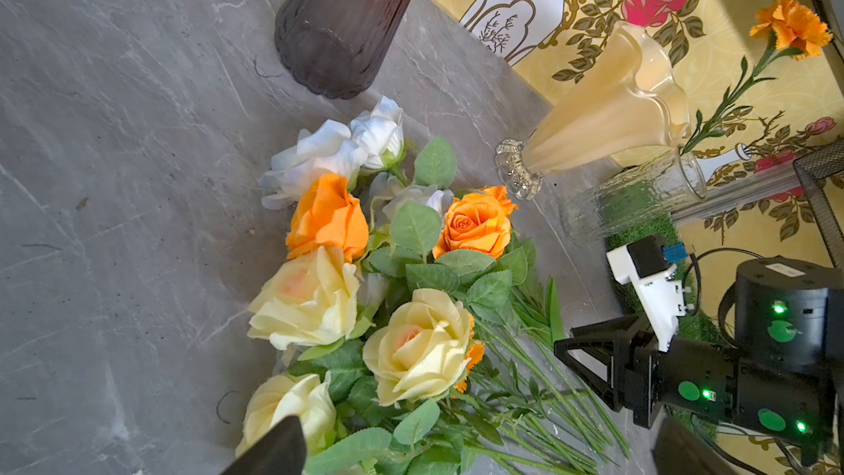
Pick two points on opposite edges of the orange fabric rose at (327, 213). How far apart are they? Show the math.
Real size ≈ 5.5 cm
Edges: (326, 245), (330, 173)
Size in pixels = √((330 - 326)² + (245 - 173)²) = 72 px
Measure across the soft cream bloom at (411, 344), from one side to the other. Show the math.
Real size ≈ 6.2 cm
Edges: (389, 322), (452, 385)
Size in pixels = √((452 - 389)² + (385 - 322)²) = 89 px
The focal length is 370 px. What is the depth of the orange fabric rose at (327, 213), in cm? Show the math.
Depth = focal length × real size / size in pixels = 370 × 5.5 / 72 = 28.3 cm
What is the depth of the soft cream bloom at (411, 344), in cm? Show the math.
Depth = focal length × real size / size in pixels = 370 × 6.2 / 89 = 25.8 cm
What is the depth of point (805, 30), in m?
0.403
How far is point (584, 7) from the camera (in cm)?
59.3
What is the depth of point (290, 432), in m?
0.092
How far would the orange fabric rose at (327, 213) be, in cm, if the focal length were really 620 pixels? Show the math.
Depth = focal length × real size / size in pixels = 620 × 5.5 / 72 = 47.4 cm
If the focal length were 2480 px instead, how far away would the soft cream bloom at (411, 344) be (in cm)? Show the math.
Depth = focal length × real size / size in pixels = 2480 × 6.2 / 89 = 172.8 cm
